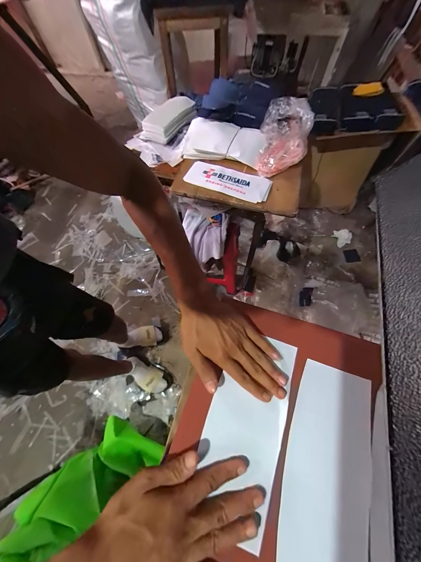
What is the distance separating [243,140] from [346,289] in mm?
1012

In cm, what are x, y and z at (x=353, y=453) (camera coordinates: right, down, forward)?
(20.7, 24.9, 29.0)

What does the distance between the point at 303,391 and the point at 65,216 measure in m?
2.01

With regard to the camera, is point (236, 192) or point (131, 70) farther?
point (131, 70)

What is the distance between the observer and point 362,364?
0.33m

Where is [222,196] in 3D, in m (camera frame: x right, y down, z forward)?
(0.036, -0.260, 0.615)

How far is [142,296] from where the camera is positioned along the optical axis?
50.04 inches

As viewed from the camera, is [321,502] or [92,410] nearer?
[321,502]

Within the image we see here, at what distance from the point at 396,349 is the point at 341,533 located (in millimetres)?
1115

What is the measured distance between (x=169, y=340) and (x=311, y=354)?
916mm

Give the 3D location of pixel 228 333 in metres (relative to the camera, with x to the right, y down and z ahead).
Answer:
(0.028, 0.081, 0.308)

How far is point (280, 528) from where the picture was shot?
25.7 centimetres

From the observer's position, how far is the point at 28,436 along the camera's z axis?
0.94m

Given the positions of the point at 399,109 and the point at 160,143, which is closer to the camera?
the point at 160,143

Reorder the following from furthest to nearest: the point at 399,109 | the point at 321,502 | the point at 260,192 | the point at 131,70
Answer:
the point at 131,70
the point at 399,109
the point at 260,192
the point at 321,502

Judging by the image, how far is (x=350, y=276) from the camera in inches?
47.46

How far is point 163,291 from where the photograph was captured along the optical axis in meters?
1.29

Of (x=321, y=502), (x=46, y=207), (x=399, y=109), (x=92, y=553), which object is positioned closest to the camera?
(x=92, y=553)

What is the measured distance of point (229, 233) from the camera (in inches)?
40.93

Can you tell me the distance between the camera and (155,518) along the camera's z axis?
0.724 feet

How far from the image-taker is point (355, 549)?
0.24 meters

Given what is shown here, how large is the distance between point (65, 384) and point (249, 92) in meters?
1.55

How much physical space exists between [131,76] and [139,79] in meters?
0.06
